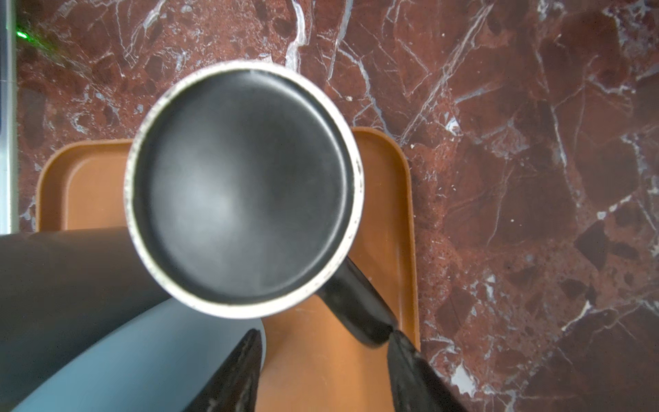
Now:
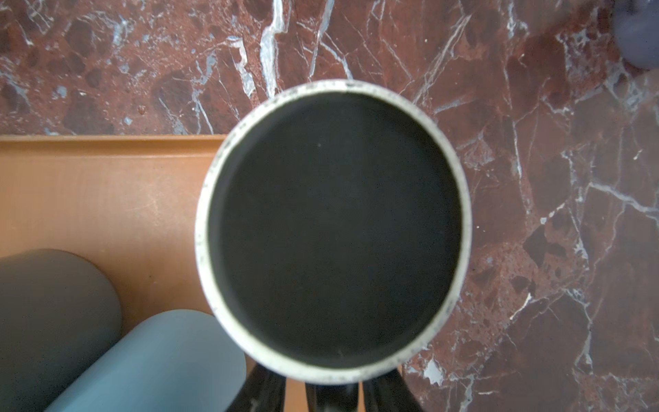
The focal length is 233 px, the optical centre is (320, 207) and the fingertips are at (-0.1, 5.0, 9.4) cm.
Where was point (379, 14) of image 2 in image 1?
[393, 17]
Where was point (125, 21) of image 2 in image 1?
[185, 52]
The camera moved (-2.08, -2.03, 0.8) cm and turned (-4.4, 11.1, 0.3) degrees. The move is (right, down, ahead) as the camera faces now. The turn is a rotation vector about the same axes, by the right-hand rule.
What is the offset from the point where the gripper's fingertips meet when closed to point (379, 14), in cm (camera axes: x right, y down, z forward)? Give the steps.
In image 1: (393, 17)
Lens distortion: small
Corrected for the turn = (393, 17) rotated by (4.4, -11.1, -0.3) degrees = (348, -6)
Disparity in x = 348 - 379 = -31 px
Pixels from centre = 348 - 320 = 28 px
Depth = (focal length × move right - pixels from centre × move ahead) / disparity = (233 × (-2.08) - 28 × 0.8) / (-31) = (-484.64 - 22.4) / (-31) = -507.04 / (-31) = 16.4 cm
Right of the camera ≈ 4.1 cm
Down from the camera ≈ -12.8 cm
From the fingertips = (right, down, depth) - fingertips = (4.1, -12.8, 16.4) - (-0.1, 5.0, 9.4) = (4.2, -17.8, 7.0) cm
Between the fingers? no
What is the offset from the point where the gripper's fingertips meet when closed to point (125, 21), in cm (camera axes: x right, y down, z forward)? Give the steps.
In image 1: (185, 52)
Lens distortion: small
Corrected for the turn = (185, 52) rotated by (4.4, -11.1, -0.3) degrees = (103, -2)
Disparity in y = -2 - 21 = -23 px
Pixels from centre = -2 - 207 = -209 px
Depth = (focal length × move down - pixels from centre × move ahead) / disparity = (233 × (-2.03) - (-209) × 0.8) / (-23) = (-472.99 - (-167.2)) / (-23) = -305.79 / (-23) = 13.3 cm
Right of the camera ≈ -11.2 cm
Down from the camera ≈ -10.0 cm
From the fingertips = (right, down, depth) - fingertips = (-11.2, -10.0, 13.3) - (-0.1, 5.0, 9.4) = (-11.1, -15.0, 3.9) cm
Between the fingers? no
